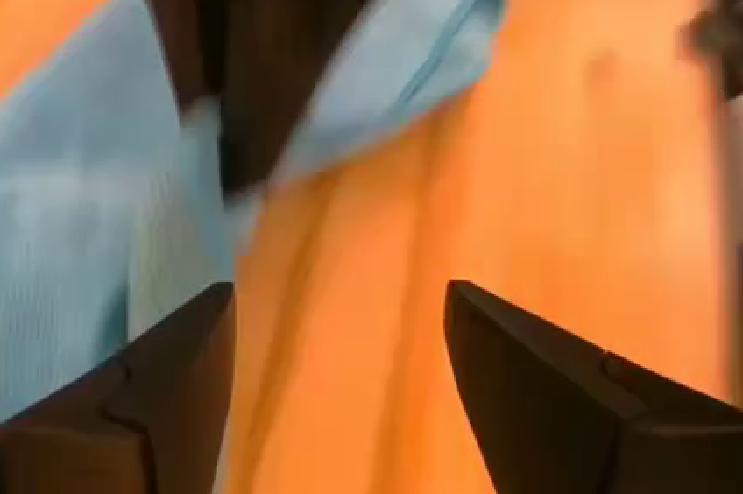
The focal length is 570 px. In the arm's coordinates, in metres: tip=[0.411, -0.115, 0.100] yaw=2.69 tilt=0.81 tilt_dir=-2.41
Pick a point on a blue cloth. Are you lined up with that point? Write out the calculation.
Blue cloth: at (74, 232)
Going straight down, the gripper lands at: (215, 368)
Offset right in the image ≈ -0.052 m
Offset up in the image ≈ 0.044 m
Image right, in the arm's axes = (cos(yaw), sin(yaw)) = (cos(2.69), sin(2.69)) = (-0.900, 0.436)
Image up, in the arm's axes = (-sin(yaw), cos(yaw)) = (-0.436, -0.900)
Move = offset right × image right + offset up × image up = -0.052 × (-0.900, 0.436) + 0.044 × (-0.436, -0.900) = (0.028, -0.062) m
Goal = tip + move = (0.411, -0.115) + (0.028, -0.062) = (0.439, -0.177) m
Distance to move = √(0.028² + (-0.062)²) = 0.068 m
Lined up (within 0.02 m)? 0.068 ≥ 0.02, so no
